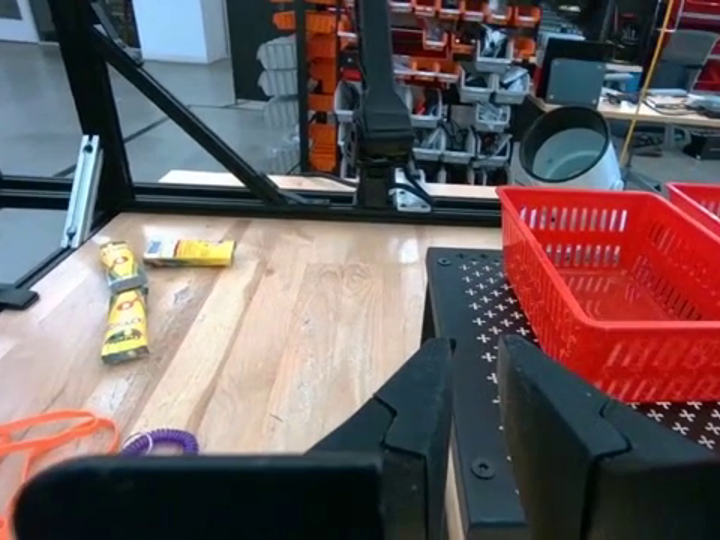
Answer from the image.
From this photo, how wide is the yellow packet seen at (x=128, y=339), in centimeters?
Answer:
Maybe 3 cm.
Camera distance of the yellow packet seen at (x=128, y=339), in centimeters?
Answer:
Approximately 42 cm.
